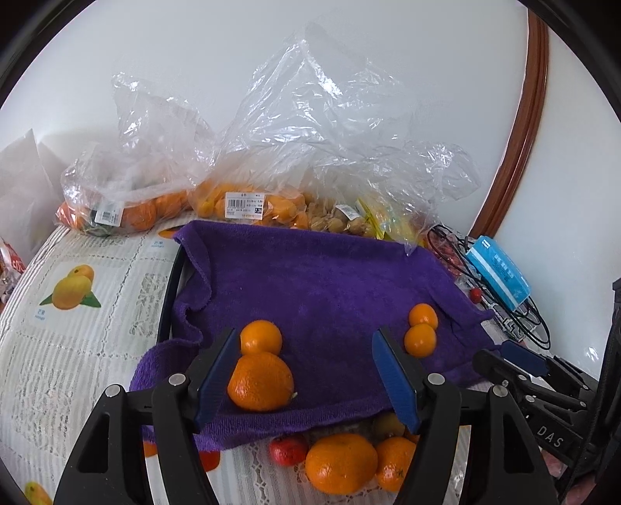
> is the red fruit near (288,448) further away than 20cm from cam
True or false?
False.
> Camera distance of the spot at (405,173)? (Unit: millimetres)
Approximately 231mm.
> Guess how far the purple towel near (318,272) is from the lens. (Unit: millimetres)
Approximately 279mm.
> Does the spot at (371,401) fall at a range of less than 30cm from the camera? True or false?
True.
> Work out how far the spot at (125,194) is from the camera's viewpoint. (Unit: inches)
Approximately 8.1in.
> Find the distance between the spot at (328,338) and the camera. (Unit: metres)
Approximately 0.209m.
